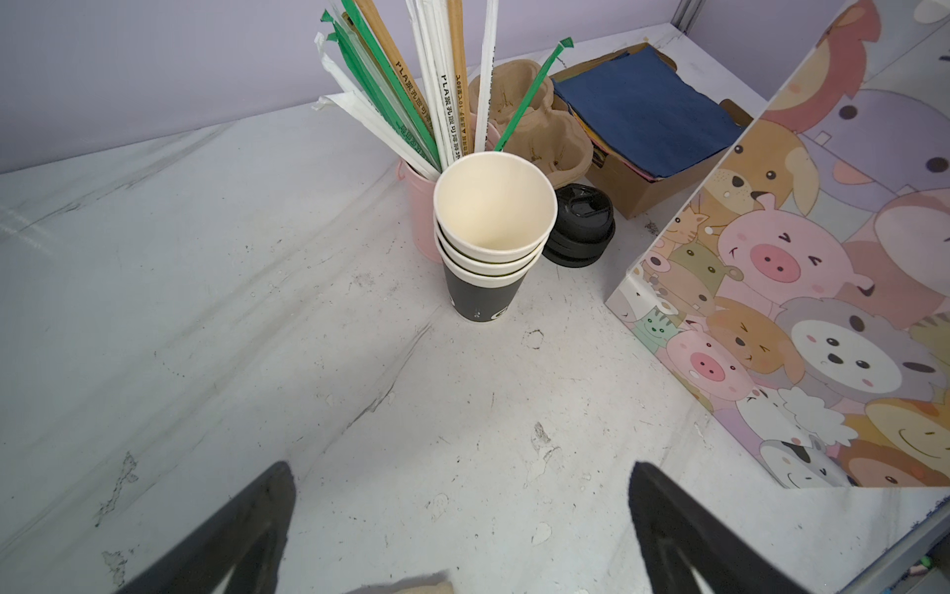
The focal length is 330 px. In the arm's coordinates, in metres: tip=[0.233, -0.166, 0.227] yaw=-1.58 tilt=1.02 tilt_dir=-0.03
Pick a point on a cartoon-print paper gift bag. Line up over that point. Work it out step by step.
Cartoon-print paper gift bag: at (783, 298)
Where the gripper would land: (458, 501)
Gap right in the picture ≈ 0.202 m
Gap up in the picture ≈ 0.100 m
Picture right, in the arm's axes = (cos(yaw), sin(yaw)) = (cos(-1.58), sin(-1.58)) = (-0.009, -1.000)
Picture up, in the arm's axes = (-sin(yaw), cos(yaw)) = (1.000, -0.009)
Move = gap right · picture right + gap up · picture up = 0.202 · (-0.009, -1.000) + 0.100 · (1.000, -0.009) = (0.098, -0.203) m
Target = tip + move = (0.233, -0.166) + (0.098, -0.203) = (0.331, -0.369) m
Distance to move = √(0.098² + (-0.203)²) = 0.225 m
Lined up before moving (within 0.02 m)? 0.225 ≥ 0.02, so no
